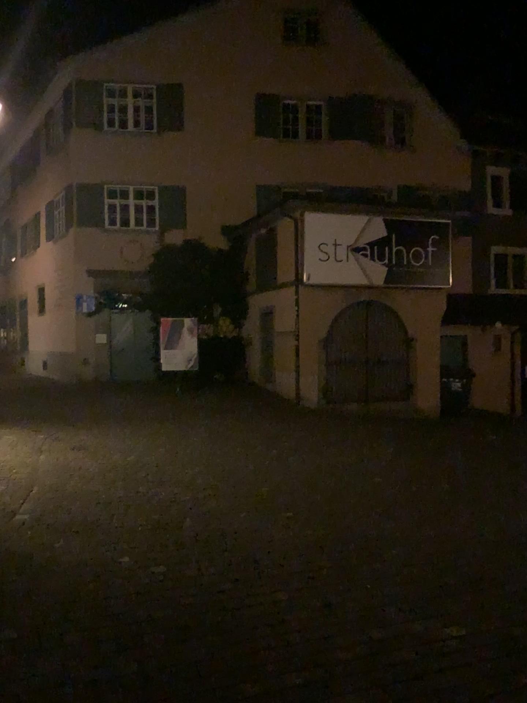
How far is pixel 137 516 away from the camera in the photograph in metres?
4.58

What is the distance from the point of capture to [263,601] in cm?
327

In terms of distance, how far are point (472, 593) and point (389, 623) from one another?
2.37ft

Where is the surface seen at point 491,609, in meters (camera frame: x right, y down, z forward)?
(1.30, 1.50, 3.31)

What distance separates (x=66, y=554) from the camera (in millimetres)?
3771

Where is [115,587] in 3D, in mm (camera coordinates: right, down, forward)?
(-842, 1395, 3344)

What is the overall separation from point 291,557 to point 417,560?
0.86 metres

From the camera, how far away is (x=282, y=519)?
475 centimetres

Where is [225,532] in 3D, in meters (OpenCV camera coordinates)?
(-0.28, 1.41, 4.35)

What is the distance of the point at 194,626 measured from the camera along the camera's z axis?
295 cm

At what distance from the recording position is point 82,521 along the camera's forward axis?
438cm

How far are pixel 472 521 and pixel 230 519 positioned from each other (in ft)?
6.54

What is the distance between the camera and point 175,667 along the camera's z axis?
2574mm

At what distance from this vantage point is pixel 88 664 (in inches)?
101

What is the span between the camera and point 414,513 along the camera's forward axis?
4.98 metres
